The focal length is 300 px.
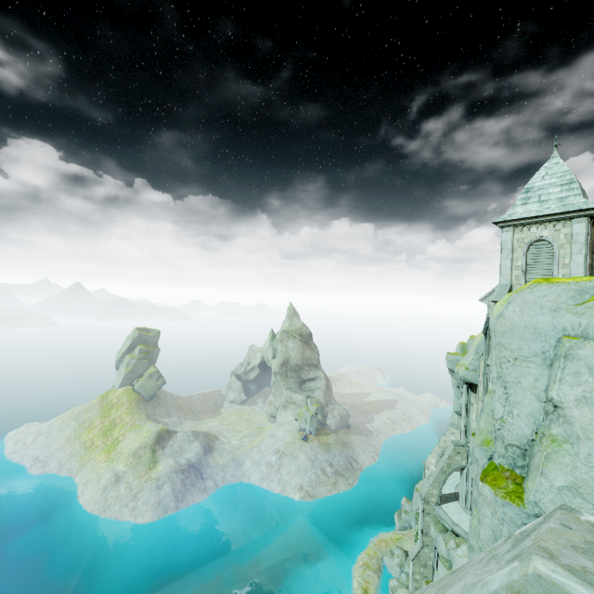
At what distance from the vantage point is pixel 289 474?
5616 centimetres

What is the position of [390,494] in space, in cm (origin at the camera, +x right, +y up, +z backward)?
(1810, -3827, -5762)

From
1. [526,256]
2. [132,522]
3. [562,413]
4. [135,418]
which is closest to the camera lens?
[562,413]

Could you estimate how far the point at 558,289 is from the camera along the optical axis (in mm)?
5801

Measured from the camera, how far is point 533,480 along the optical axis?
5480mm

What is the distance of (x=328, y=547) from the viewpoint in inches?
1837

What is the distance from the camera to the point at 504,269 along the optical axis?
23000mm

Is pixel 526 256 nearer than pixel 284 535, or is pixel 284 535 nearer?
pixel 526 256

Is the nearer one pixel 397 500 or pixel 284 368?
pixel 397 500

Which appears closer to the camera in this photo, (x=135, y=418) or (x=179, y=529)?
(x=179, y=529)

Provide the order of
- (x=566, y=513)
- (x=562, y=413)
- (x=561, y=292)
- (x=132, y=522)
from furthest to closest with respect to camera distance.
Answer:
(x=132, y=522)
(x=561, y=292)
(x=562, y=413)
(x=566, y=513)

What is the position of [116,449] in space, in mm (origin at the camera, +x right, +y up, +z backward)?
(-35234, -29800, -57969)

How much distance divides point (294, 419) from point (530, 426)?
217 feet

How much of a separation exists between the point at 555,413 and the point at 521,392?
0.79 metres

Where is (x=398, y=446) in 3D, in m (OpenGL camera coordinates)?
(25.69, -37.88, -75.06)

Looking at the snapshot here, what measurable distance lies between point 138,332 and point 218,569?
53576 mm

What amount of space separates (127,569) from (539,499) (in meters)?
56.4

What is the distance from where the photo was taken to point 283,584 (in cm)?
4072

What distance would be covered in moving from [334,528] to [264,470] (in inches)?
620

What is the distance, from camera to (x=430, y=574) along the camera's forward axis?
101ft

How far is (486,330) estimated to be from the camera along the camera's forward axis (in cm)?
2370

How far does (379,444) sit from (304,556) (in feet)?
111

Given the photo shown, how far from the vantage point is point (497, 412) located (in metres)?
6.60
